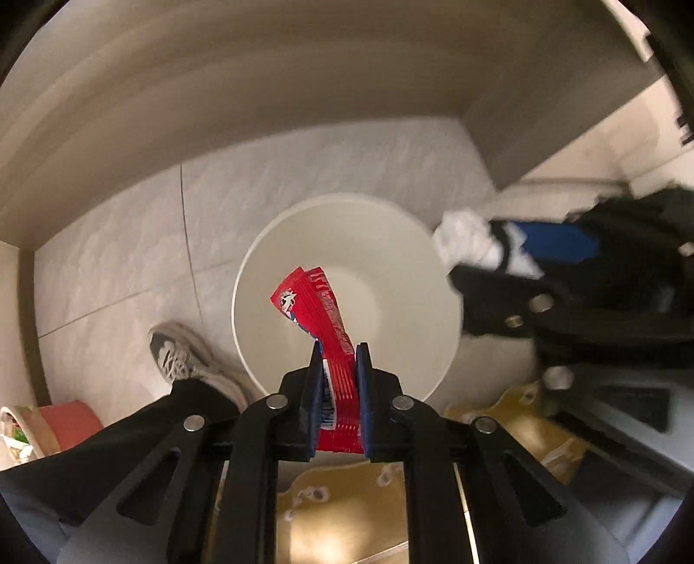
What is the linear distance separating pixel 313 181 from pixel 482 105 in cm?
52.0

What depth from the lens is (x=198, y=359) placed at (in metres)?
0.397

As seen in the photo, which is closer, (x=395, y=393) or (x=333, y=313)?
(x=395, y=393)

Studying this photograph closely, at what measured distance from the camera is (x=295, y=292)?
14.0 centimetres

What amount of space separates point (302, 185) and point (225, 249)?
8.37 inches

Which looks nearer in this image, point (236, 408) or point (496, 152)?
point (236, 408)

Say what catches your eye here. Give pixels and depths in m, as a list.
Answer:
- red snack wrapper (319,309): 0.128 m
- open white trash bin (391,242): 0.334 m

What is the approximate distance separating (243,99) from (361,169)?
12.14 inches

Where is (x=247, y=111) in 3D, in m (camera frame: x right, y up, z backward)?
(-0.200, 0.368, -0.437)

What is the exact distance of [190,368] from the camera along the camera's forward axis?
37.0cm

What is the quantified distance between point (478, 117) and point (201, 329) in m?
0.876

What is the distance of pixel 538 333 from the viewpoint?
0.209 feet

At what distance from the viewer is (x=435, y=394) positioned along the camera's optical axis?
0.519 m

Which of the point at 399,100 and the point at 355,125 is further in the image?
the point at 355,125

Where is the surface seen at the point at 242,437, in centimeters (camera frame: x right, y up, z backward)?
(-2.8, -4.1, -6.1)

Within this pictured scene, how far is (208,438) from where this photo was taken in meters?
0.063

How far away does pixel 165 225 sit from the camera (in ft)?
1.613

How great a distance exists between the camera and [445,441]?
61 millimetres
